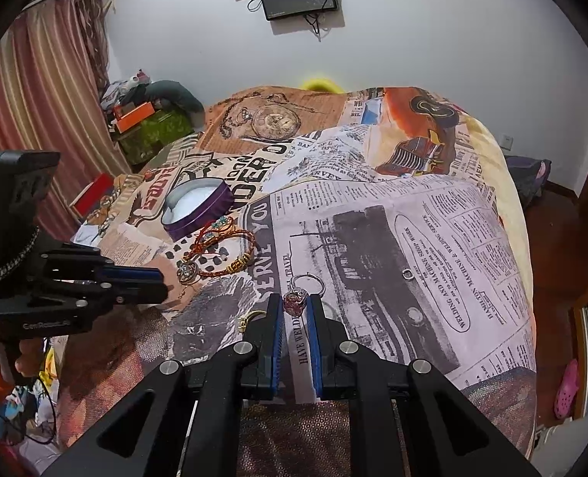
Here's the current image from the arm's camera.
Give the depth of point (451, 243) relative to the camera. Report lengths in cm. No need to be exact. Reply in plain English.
The distance between the lens and point (451, 243) is 19 cm.
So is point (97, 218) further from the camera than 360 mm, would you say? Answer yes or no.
Yes
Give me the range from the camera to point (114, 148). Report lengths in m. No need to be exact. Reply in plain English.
Point (114, 148) appears at a camera distance of 1.35 m.
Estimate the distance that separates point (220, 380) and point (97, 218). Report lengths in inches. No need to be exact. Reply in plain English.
distance from point (220, 380) to point (97, 218) is roughly 41 in
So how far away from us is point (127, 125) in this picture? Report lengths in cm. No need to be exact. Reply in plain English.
The camera sees point (127, 125) at a depth of 117 cm.
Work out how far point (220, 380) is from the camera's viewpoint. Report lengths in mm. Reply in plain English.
The camera is separated from point (220, 380) by 61 mm.
